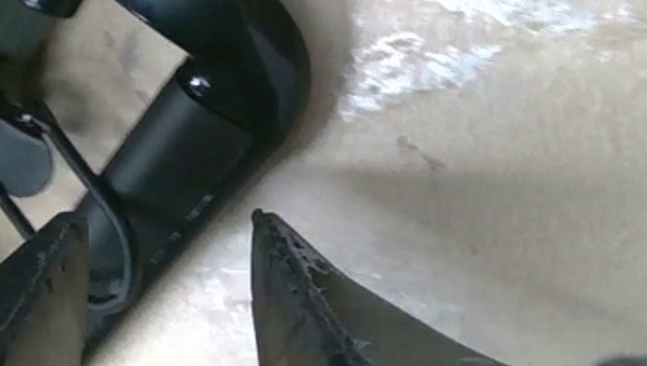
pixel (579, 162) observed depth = 15.0 centimetres.
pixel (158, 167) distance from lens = 16.1 centimetres.
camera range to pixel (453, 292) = 16.5 centimetres.
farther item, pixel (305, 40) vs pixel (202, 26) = Pixel (305, 40).
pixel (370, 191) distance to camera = 16.6 centimetres.
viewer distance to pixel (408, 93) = 15.9 centimetres.
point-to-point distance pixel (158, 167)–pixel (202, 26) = 3.4 centimetres.
